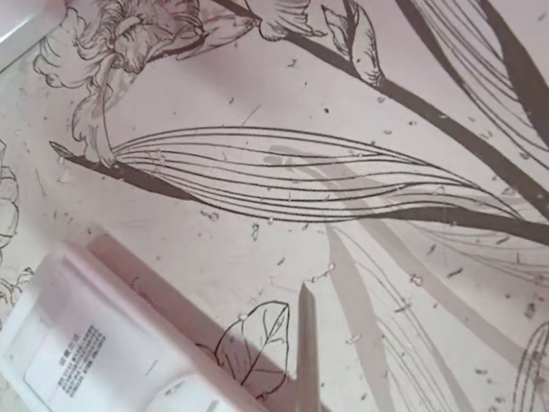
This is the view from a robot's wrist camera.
Q: Can you tell how far the surface at (408,355) is from the camera? Use centimetres.
A: 18.1 cm.
Q: Give me the depth of the surface at (224,394). Use centimetres.
A: 18.8 cm.
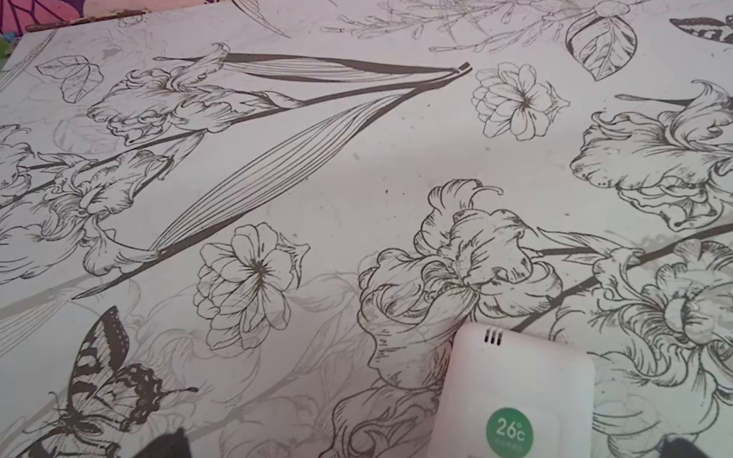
Q: Can you tell how far the surface at (549,232) is from the camera? Use centimetres.
A: 22.3 cm.
Q: Give me the depth of the surface at (94,288). Use centimetres.
A: 25.2 cm.
